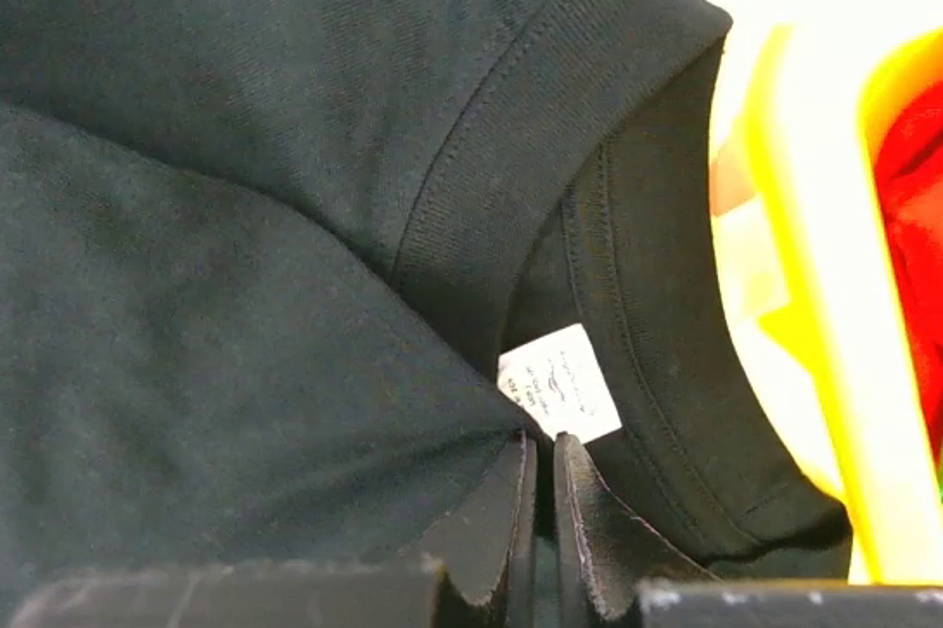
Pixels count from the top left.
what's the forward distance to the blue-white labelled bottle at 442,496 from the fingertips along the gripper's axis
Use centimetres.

I can't spot any blue-white labelled bottle.

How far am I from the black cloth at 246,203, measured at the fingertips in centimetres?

Estimated at 8.0 cm.

